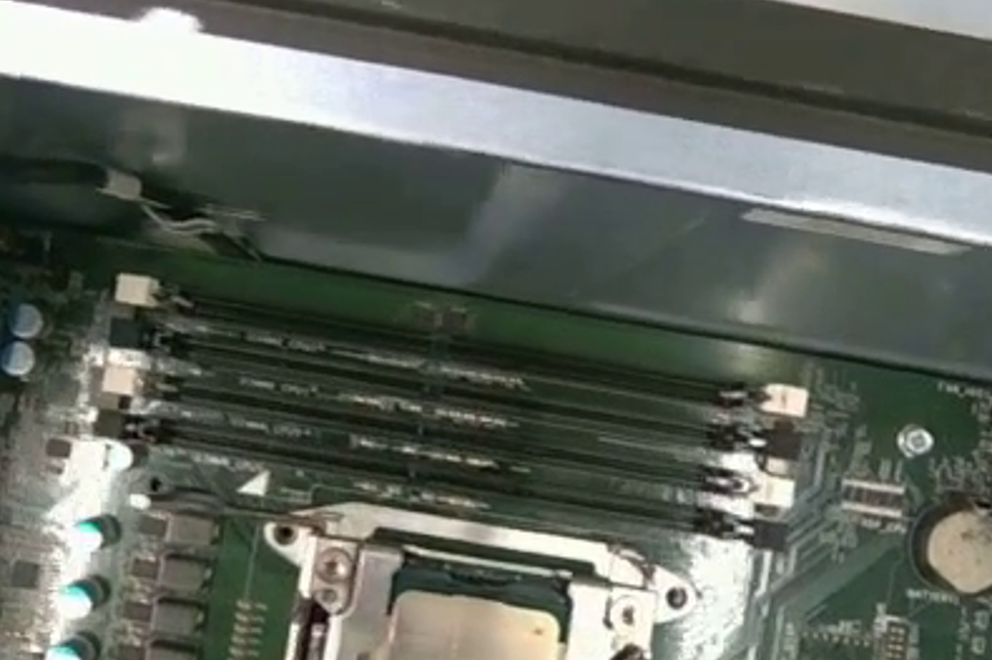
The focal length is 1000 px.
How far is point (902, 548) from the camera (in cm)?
23.8
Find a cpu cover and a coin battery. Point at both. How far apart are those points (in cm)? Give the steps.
Cpu cover: pixel (332, 636), depth ~ 22.8 cm
Coin battery: pixel (958, 545), depth ~ 23.3 cm
Offset in the image plane ~ 14.8 cm
Depth offset = 23.3 - 22.8 = 0.5 cm
Straight-line distance = sqrt(offset in the image plane**2 + depth offset**2) = sqrt(14.8**2 + 0.5**2) = 14.8 cm
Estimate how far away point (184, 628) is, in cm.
22.8
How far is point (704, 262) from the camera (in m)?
0.17
